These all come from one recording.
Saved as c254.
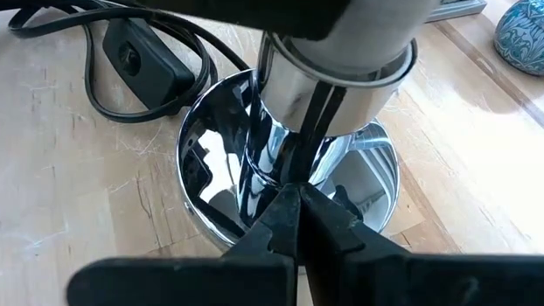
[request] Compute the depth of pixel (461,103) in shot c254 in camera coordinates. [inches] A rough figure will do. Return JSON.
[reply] {"value_in": 9}
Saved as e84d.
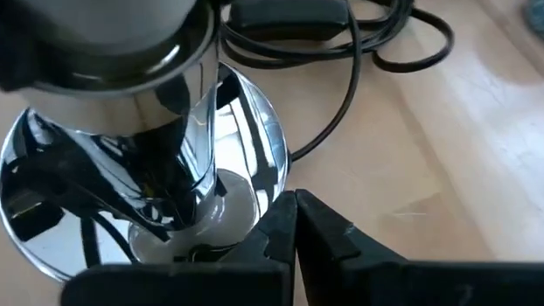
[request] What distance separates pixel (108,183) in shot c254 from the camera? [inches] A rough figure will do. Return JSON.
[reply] {"value_in": 6}
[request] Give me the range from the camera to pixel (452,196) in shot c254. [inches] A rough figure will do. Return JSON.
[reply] {"value_in": 7}
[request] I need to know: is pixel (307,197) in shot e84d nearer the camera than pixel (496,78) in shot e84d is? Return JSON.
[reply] {"value": true}
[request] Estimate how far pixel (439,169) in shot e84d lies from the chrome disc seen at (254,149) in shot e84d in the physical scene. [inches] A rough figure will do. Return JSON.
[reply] {"value_in": 4}
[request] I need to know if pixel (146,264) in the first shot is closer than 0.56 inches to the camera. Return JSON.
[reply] {"value": false}
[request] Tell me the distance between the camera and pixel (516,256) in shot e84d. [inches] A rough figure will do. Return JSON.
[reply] {"value_in": 5}
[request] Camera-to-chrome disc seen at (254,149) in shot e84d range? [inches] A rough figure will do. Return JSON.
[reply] {"value_in": 5}
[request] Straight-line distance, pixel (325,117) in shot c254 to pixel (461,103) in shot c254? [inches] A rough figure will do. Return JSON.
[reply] {"value_in": 8}
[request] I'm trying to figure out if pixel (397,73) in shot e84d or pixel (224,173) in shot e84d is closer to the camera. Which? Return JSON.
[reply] {"value": "pixel (224,173) in shot e84d"}
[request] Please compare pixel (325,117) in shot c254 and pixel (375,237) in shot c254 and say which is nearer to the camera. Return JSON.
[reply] {"value": "pixel (375,237) in shot c254"}
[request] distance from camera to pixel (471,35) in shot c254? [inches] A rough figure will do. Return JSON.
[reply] {"value_in": 11}
